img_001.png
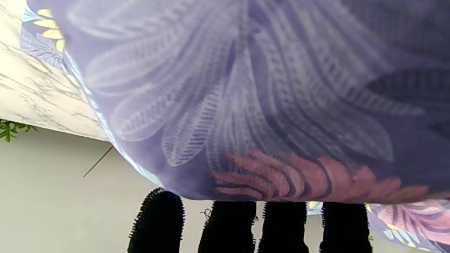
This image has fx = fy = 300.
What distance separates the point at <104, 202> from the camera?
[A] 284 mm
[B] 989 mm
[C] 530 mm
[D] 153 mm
C
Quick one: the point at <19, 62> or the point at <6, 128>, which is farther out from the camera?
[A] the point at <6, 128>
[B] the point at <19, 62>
A
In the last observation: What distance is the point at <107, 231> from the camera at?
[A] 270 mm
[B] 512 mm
B
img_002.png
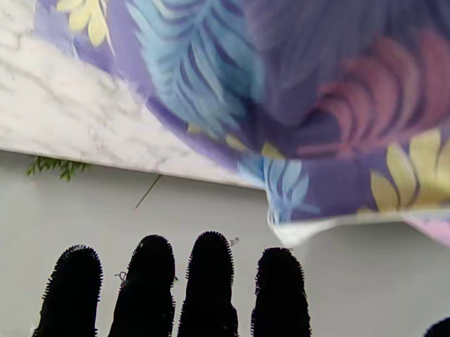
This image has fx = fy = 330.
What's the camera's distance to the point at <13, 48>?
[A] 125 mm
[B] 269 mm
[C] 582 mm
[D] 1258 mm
B
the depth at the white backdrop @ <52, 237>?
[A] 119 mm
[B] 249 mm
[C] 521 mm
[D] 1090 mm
C
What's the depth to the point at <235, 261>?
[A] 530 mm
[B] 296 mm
A
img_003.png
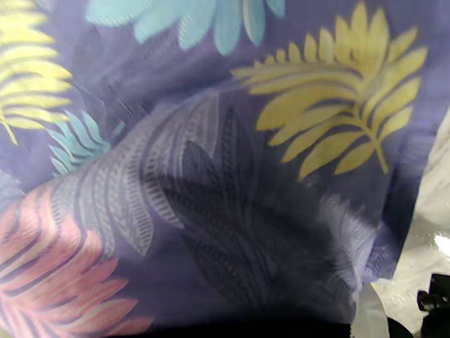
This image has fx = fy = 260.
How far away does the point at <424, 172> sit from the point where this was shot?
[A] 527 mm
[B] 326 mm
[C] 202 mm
C
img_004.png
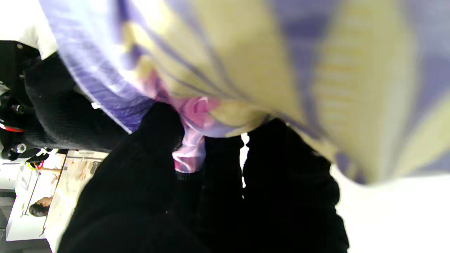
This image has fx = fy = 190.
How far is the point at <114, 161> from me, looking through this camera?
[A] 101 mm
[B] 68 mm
B
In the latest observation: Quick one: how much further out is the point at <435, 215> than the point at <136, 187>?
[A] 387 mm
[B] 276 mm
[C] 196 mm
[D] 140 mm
B
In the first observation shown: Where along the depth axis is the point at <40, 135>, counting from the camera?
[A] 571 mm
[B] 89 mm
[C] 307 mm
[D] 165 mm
A
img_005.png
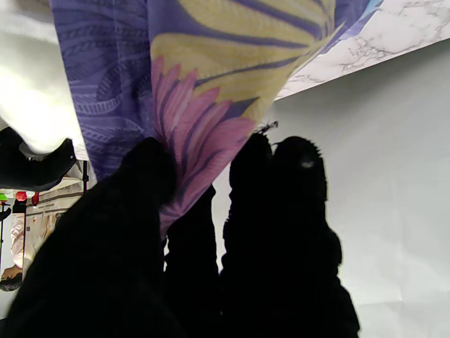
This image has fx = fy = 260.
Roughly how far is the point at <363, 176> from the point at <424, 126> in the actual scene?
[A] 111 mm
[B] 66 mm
A
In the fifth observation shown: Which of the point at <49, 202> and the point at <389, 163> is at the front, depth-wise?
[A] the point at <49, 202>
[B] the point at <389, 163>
B
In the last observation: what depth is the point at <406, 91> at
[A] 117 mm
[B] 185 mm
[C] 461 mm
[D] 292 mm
C
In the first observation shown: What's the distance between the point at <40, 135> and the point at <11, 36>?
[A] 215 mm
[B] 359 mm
B
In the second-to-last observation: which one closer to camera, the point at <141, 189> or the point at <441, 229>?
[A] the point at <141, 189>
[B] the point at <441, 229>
A
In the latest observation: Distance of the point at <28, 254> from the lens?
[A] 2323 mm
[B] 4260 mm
A
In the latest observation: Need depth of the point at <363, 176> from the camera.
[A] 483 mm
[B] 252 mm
A
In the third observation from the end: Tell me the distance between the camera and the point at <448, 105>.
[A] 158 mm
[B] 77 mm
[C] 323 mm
A
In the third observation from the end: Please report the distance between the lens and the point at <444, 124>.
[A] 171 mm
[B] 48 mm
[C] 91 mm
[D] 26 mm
A
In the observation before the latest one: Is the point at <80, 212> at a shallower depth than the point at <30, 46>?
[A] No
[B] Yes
B
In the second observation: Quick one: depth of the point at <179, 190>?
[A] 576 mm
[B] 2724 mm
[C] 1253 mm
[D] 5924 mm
A
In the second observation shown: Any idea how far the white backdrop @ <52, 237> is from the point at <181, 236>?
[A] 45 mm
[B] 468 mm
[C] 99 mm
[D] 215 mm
D
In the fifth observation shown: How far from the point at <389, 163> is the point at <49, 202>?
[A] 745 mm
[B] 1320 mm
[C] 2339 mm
C
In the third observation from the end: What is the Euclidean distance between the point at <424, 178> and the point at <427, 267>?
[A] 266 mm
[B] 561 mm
A
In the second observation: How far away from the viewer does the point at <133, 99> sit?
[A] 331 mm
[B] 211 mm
A
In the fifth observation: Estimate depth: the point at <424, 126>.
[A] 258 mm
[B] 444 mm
B
